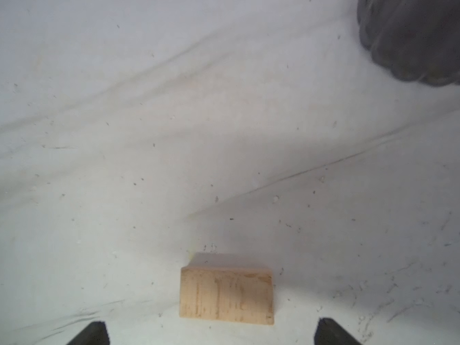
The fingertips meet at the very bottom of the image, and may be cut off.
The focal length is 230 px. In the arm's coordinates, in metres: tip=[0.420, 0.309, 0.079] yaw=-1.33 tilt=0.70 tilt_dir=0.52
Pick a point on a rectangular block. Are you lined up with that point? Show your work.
Rectangular block: at (226, 297)
Going straight down, the gripper lands at: (227, 307)
Gap right in the image ~ -0.001 m
Gap up in the image ~ 0.006 m
Image right, in the arm's axes = (cos(yaw), sin(yaw)) = (cos(-1.33), sin(-1.33)) = (0.238, -0.971)
Image up, in the arm's axes = (-sin(yaw), cos(yaw)) = (0.971, 0.238)
Move = gap right * image right + gap up * image up = -0.001 * (0.238, -0.971) + 0.006 * (0.971, 0.238) = (0.006, 0.002) m
Target = tip + move = (0.420, 0.309) + (0.006, 0.002) = (0.426, 0.311) m
Distance to move = sqrt(0.006**2 + 0.002**2) = 0.006 m
Lined up (within 0.02 m)? 0.006 < 0.02, so yes
